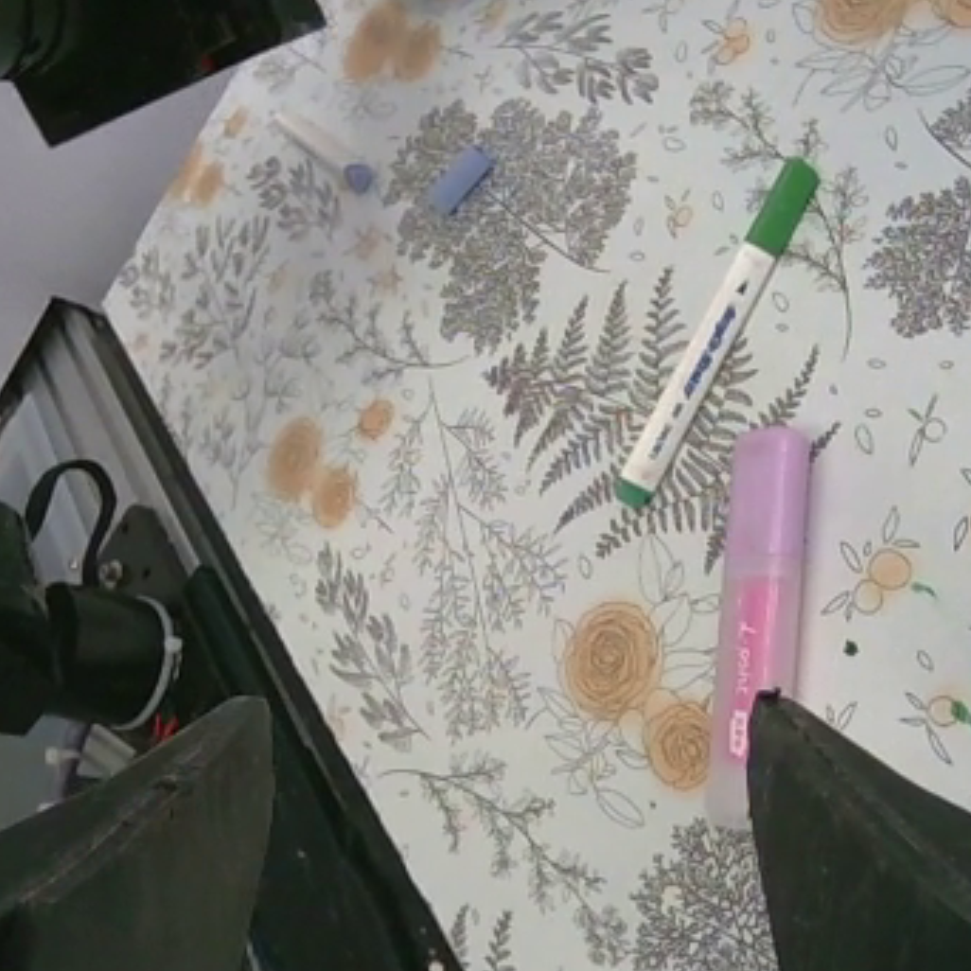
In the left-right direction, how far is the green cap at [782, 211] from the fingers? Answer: Right: 0.084 metres
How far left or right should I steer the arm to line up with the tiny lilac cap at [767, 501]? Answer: Right: 0.073 metres
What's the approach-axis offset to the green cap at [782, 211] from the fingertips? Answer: 0.239 metres
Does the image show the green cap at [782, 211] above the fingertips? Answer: Yes
